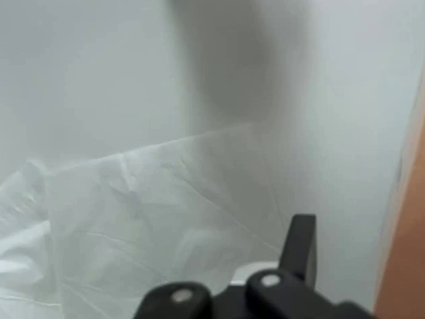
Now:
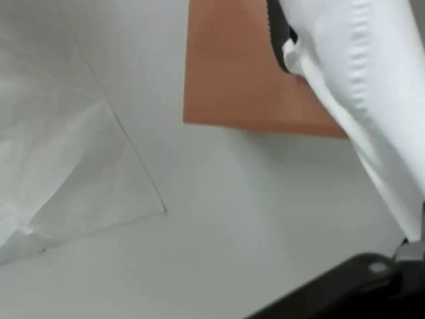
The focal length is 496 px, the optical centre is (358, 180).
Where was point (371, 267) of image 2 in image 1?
on the gripper
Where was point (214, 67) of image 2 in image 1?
[416, 270]
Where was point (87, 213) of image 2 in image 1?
out of view
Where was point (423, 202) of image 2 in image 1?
moved
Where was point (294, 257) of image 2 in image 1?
out of view
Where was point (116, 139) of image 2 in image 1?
hidden
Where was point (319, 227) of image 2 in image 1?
out of view
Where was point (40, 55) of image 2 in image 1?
[244, 211]
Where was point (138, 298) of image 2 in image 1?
out of view
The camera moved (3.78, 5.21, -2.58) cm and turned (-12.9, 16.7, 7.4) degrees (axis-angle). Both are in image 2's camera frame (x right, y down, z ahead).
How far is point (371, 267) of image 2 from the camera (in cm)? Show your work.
Match in image 1: it moves with the camera, so can't triangulate
Estimated depth ≈ 11.8 cm
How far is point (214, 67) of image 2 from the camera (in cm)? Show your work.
Match in image 1: (416, 270)
Lens distortion: small
Without the rotation = (416, 270) rotated by (12.9, -16.7, -7.4) degrees = (274, 158)
Disparity in y = 158 − 67 = 91 px
Pixels from centre = 158 − 180 = -22 px
Depth = (focal length × move down − pixels from centre × move ahead) / disparity = (496 × 5.21 − (-22) × (-2.58)) / 91 = (2584.16 − 56.76) / 91 = 2527.4 / 91 = 27.8 cm
